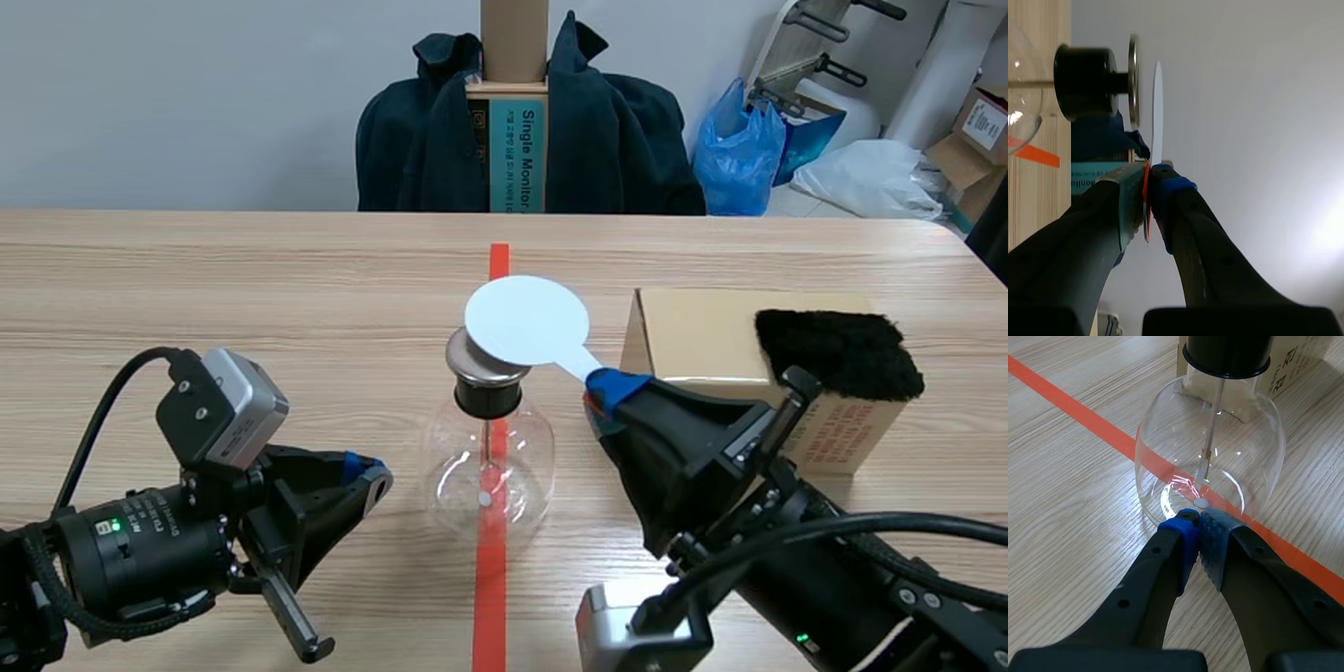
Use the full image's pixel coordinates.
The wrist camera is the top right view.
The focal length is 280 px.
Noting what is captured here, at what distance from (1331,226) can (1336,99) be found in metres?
0.81

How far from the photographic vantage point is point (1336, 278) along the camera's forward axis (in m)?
1.94

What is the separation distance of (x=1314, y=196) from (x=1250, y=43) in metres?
0.86

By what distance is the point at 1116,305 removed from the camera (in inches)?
78.77

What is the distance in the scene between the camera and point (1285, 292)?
6.688 feet

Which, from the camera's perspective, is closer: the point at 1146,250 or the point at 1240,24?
the point at 1240,24

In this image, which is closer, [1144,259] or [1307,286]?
[1144,259]

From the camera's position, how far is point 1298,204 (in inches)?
55.50

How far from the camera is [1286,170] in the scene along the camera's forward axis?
1.26 meters

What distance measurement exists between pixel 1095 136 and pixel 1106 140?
0.03 m

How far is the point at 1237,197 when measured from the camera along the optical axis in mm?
1364

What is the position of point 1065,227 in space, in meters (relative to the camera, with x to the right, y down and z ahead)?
(-0.031, 0.017, 0.076)

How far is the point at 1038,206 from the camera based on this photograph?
0.38 m

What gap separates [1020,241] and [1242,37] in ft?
2.86

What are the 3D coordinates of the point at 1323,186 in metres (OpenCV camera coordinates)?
(0.721, 0.091, 1.338)

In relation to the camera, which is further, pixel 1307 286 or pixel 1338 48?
pixel 1307 286

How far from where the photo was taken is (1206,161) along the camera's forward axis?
3.977 ft
